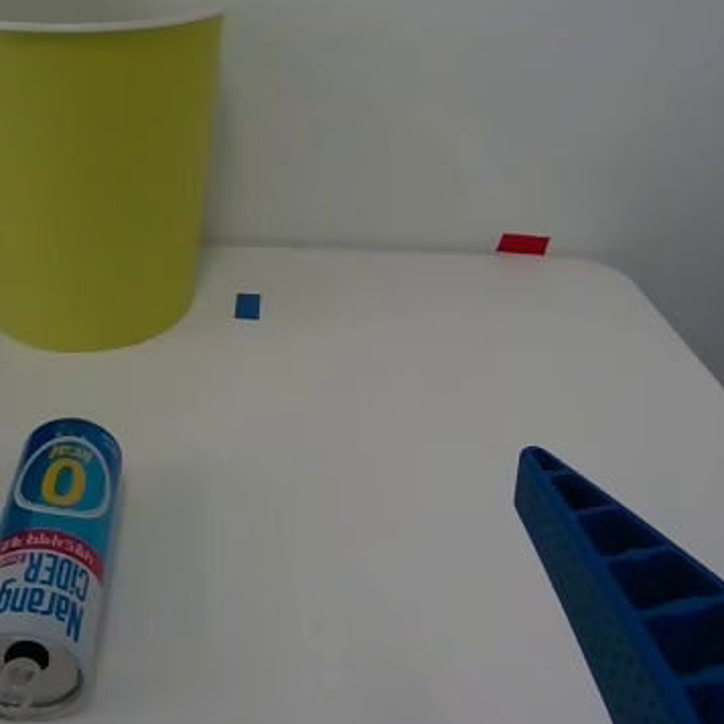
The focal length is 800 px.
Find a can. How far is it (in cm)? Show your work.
Position in the image: (43, 568)
Opposite edges: (11, 719), (90, 423)
Size in pixels = √((90 − 11)² + (719 − 423)²) = 306 px
True size ≈ 13.6 cm
Depth = focal length × true size / size in pixels = 800 × 13.6 / 306 = 35.6 cm
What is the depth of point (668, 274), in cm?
73.8
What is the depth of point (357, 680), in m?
0.346
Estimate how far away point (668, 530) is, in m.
0.431
